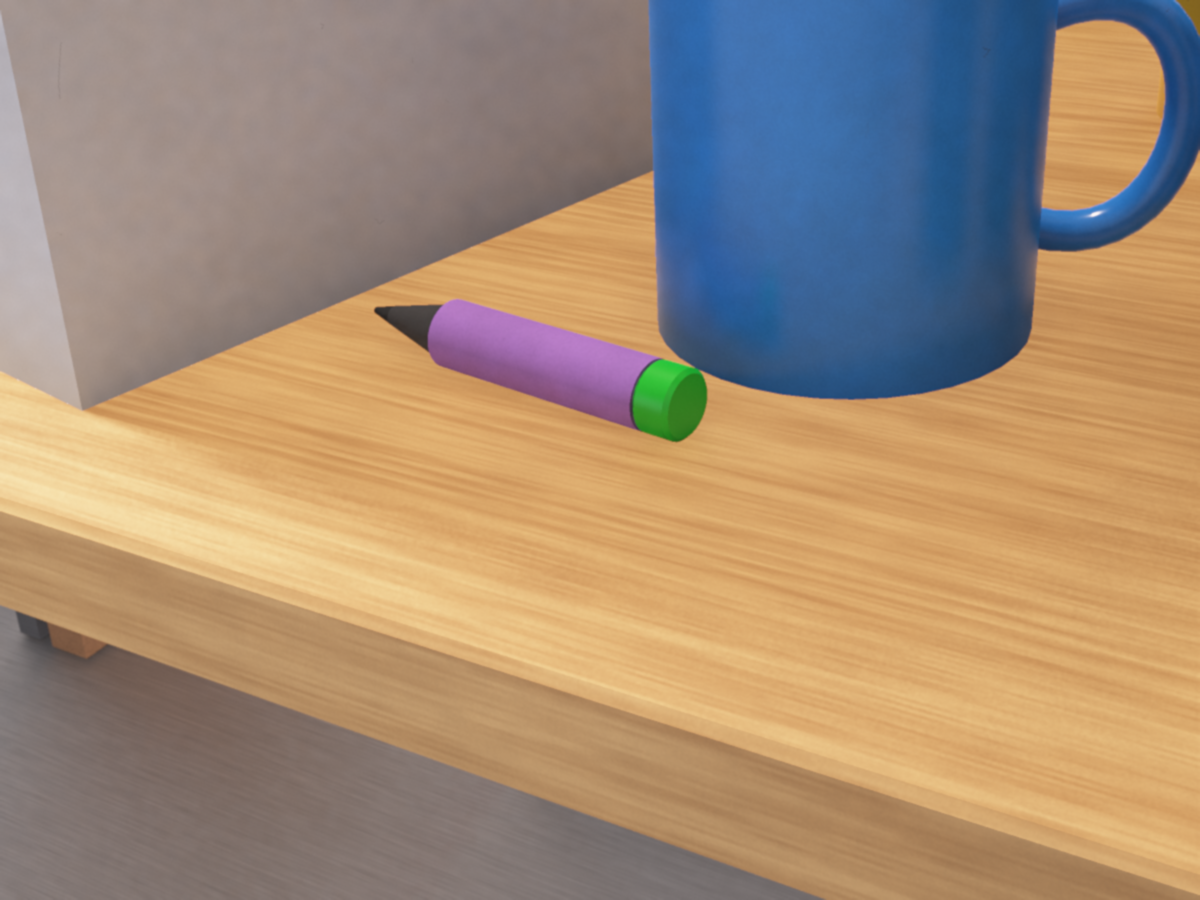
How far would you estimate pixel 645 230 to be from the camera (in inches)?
19.30

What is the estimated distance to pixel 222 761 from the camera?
5.714 feet

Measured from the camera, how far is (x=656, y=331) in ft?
1.407

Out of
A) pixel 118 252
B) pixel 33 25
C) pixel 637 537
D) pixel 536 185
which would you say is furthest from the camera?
pixel 536 185

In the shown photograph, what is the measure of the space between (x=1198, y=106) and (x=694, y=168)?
0.117 metres

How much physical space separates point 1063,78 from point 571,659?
0.378 metres

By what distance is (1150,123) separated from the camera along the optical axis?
555 mm

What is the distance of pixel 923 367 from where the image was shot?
389 mm

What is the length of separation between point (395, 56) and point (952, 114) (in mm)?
153

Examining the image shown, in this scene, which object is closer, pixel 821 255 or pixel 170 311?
pixel 821 255

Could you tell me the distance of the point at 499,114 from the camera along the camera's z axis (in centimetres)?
47.8

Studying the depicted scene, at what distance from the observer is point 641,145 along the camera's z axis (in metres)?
0.527

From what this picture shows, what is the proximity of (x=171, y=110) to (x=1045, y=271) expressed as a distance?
22.3 cm

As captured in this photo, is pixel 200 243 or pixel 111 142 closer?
pixel 111 142

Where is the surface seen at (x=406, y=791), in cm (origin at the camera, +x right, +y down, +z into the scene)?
(-18.9, 33.3, 168.8)

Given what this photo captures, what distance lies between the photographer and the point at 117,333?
1.325 ft

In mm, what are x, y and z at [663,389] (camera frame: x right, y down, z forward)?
(13, -13, 368)
